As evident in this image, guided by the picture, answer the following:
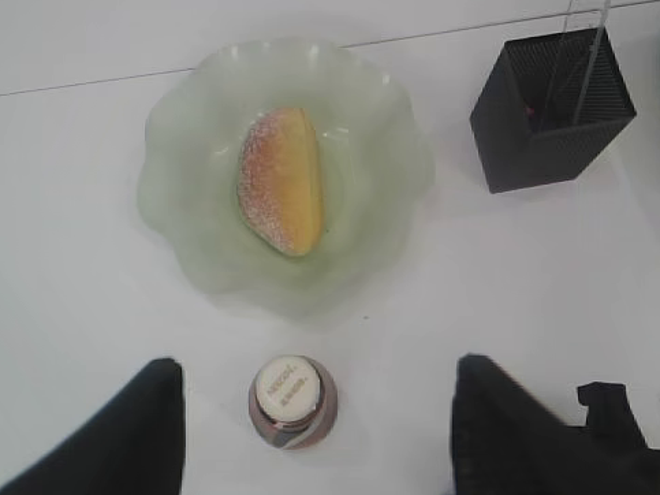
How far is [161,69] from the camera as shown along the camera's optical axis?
583 millimetres

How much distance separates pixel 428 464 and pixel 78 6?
0.490 m

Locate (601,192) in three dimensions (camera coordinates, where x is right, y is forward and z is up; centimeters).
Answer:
(21.9, 55.3, 4.5)

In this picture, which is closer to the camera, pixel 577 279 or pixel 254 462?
pixel 254 462

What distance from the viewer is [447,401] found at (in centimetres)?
50.0

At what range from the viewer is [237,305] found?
1.703ft

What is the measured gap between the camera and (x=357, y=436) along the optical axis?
49.1 centimetres

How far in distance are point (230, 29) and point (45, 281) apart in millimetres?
269

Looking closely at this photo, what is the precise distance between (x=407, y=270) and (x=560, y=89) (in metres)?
0.179

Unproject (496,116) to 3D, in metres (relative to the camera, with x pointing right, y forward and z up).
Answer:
(0.124, 0.504, 0.097)

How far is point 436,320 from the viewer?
0.518 metres

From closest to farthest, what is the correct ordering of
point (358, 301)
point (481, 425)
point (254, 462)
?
point (481, 425) → point (254, 462) → point (358, 301)

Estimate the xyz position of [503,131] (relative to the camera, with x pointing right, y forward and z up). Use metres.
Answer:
(0.127, 0.497, 0.085)

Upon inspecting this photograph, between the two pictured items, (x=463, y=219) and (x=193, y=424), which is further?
(x=463, y=219)

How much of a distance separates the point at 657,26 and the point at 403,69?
0.228 m

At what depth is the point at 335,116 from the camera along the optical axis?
552 mm

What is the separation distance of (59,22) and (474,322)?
17.51 inches

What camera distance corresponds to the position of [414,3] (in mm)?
607

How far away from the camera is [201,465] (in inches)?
19.04

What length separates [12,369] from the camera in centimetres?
50.3

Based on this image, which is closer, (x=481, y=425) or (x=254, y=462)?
(x=481, y=425)

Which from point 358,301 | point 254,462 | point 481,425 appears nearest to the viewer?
point 481,425

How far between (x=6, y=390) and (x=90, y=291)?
0.092 meters
